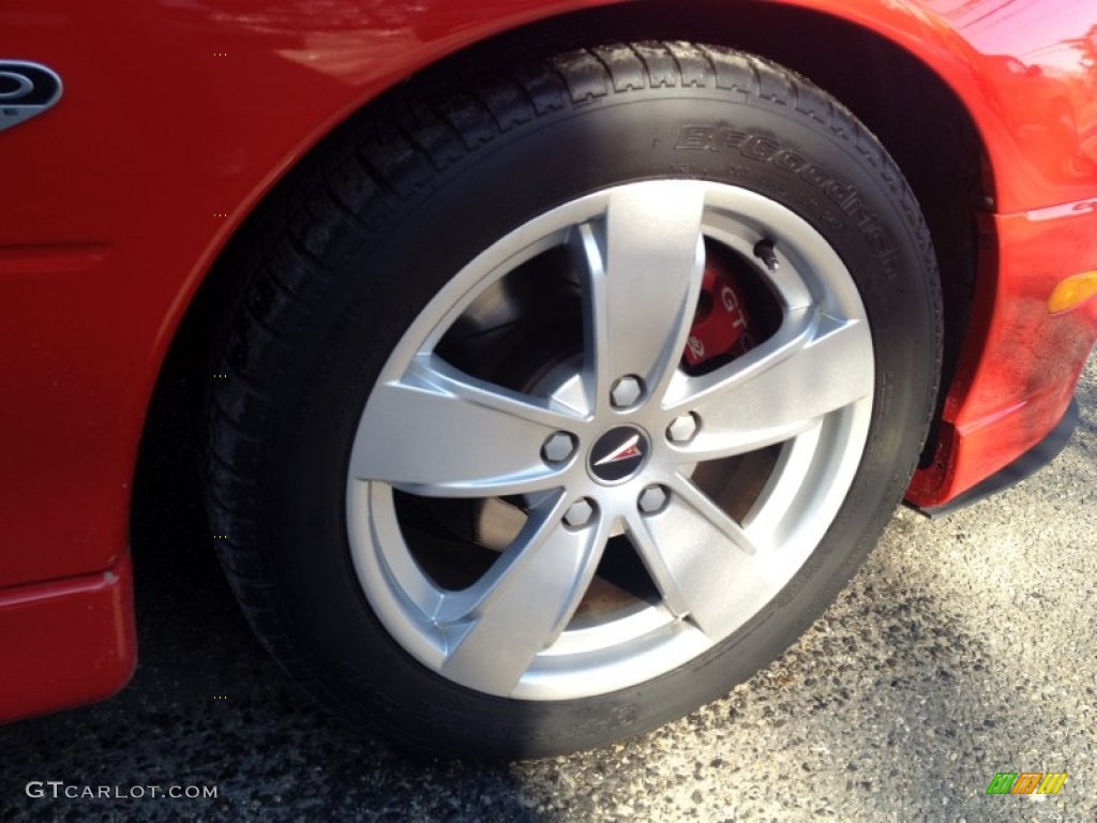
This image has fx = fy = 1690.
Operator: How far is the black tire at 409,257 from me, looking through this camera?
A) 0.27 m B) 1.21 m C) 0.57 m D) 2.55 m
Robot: B)
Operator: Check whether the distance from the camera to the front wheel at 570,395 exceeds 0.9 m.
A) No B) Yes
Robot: B)
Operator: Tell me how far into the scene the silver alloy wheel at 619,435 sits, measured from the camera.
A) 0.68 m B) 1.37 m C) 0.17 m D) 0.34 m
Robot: B)
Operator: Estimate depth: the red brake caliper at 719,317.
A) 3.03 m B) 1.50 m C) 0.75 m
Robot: B)
